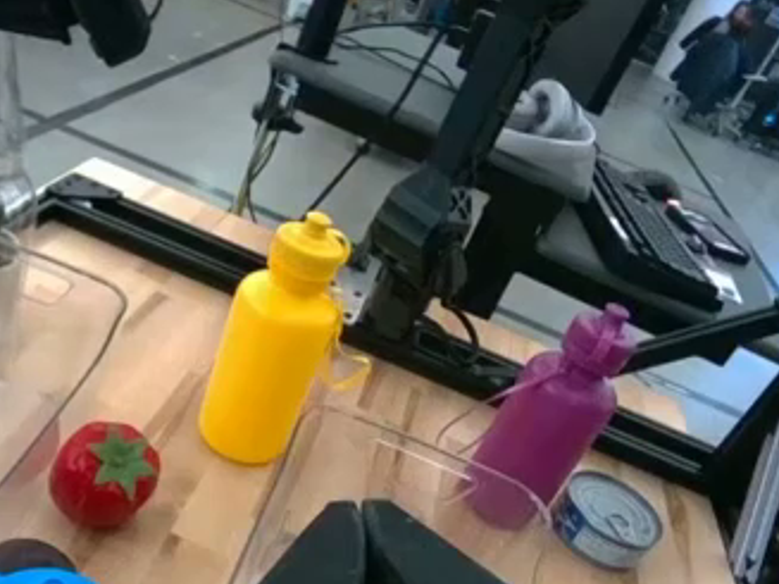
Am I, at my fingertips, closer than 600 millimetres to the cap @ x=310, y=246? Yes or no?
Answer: Yes.
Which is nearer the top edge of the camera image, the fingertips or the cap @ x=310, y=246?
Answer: The cap @ x=310, y=246.
